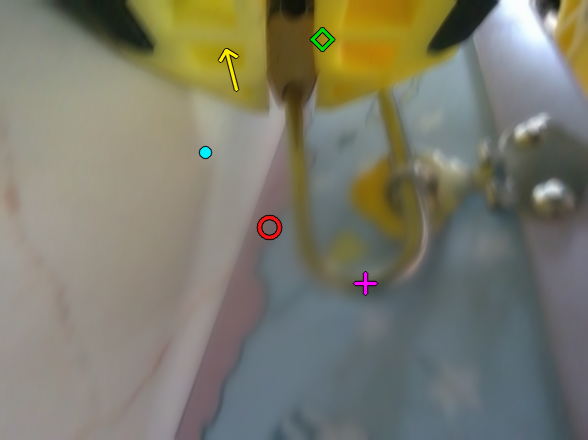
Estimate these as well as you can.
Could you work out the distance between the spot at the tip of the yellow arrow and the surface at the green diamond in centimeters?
2.0 cm.

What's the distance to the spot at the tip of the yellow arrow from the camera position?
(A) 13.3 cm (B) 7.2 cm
(B)

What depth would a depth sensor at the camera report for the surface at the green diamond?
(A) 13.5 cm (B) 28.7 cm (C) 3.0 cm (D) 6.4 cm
(D)

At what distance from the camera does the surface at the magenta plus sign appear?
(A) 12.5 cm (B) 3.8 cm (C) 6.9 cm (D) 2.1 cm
(C)

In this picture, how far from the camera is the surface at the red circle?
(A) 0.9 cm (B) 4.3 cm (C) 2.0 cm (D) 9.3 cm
(D)

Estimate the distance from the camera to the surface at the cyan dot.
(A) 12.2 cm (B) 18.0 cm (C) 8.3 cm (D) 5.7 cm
(C)

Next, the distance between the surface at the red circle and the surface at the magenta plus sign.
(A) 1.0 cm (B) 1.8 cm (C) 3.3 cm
(C)

